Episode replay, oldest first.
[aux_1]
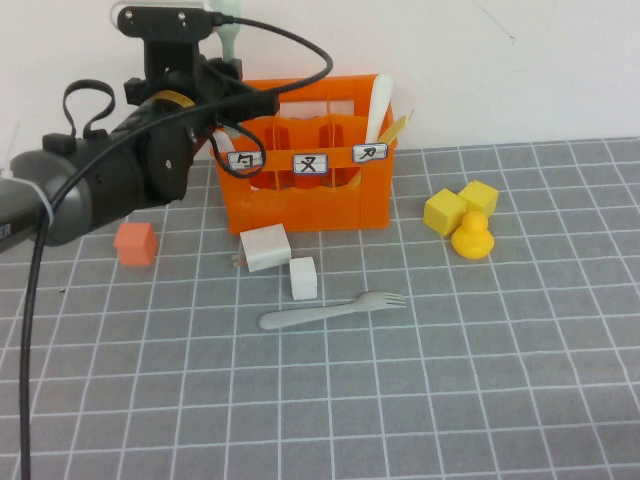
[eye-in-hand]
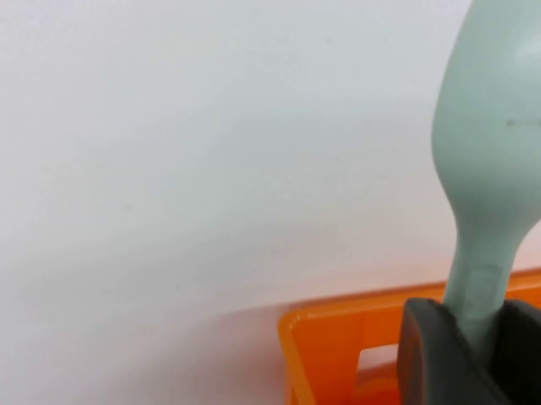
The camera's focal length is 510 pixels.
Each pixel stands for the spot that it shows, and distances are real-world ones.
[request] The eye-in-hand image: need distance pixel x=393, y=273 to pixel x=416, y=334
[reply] around 16.7cm
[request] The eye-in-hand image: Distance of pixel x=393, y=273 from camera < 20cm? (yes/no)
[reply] no
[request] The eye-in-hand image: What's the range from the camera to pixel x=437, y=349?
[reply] around 8.7cm
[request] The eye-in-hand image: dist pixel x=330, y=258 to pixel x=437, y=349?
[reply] around 15.7cm
